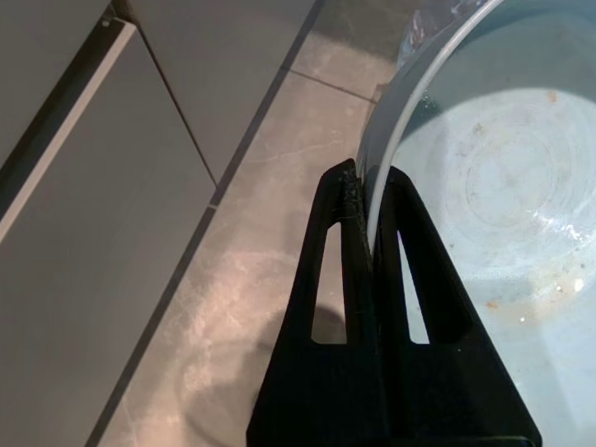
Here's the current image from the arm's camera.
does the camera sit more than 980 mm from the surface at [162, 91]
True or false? False
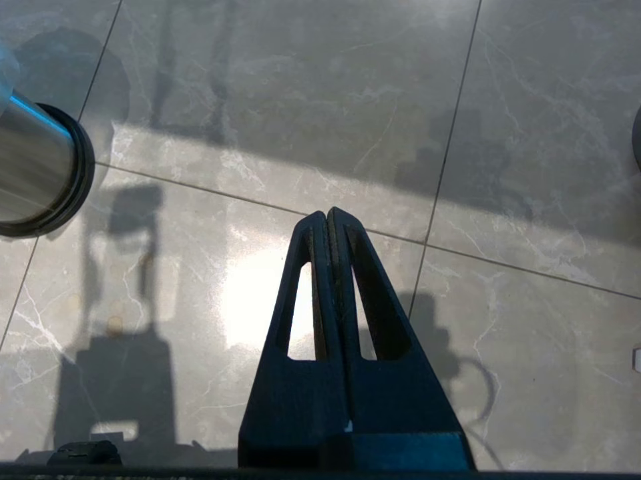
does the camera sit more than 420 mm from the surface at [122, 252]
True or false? True
